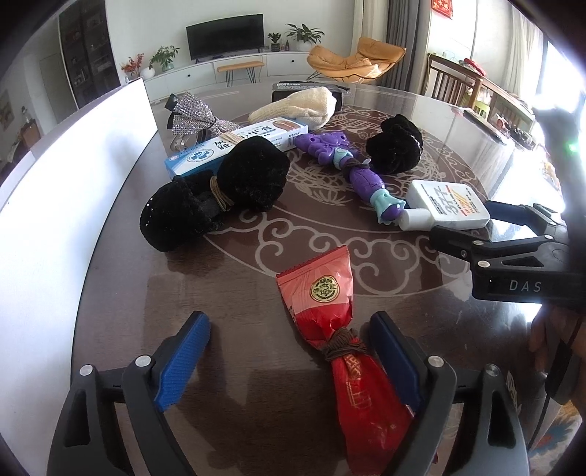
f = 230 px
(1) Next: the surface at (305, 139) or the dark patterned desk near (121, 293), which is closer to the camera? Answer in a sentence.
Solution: The dark patterned desk near (121, 293) is closer.
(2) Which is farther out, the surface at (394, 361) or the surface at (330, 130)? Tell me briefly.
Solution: The surface at (330, 130).
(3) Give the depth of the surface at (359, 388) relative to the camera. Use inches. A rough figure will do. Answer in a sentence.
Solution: The depth is 3 in.
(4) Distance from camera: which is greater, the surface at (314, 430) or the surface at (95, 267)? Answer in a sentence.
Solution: The surface at (95, 267) is farther.
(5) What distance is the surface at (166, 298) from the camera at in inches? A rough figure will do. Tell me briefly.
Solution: Roughly 5 in.
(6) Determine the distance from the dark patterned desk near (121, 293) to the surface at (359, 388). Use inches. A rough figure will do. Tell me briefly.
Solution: Around 6 in.
